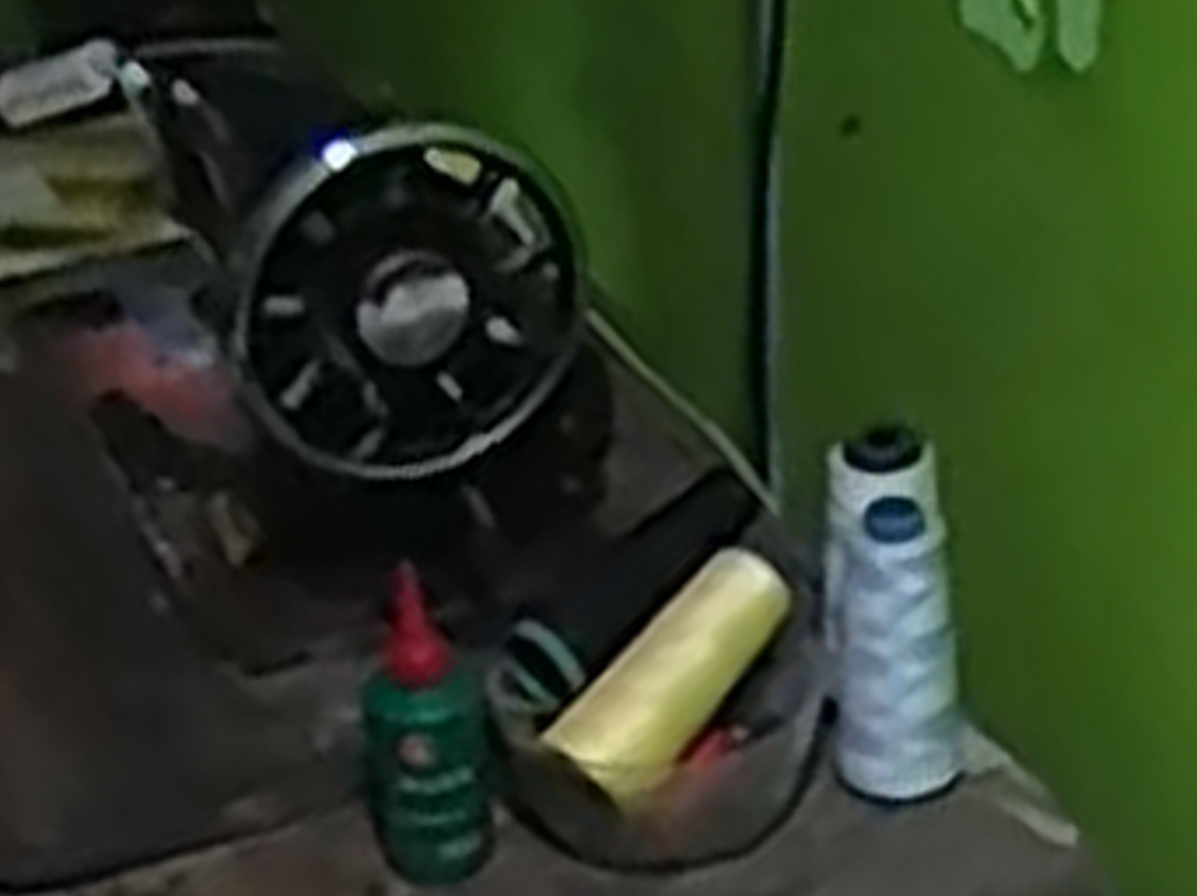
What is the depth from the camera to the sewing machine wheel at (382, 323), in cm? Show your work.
Edges: (227, 304), (584, 304)
Physical size across the view ≈ 13.2 cm
Size in the image = 584 - 227 = 357 px
Focal length ≈ 2750 px
Depth = focal length × physical size / size in the image = 2750 × 13.2 / 357 = 101.7 cm
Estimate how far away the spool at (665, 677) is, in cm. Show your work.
Edges: (776, 569), (584, 778)
Physical size across the view ≈ 10.4 cm
Size in the image = √((776 - 584)² + (778 - 569)²) = 284 px
Depth = focal length × physical size / size in the image = 2750 × 10.4 / 284 = 100.7 cm
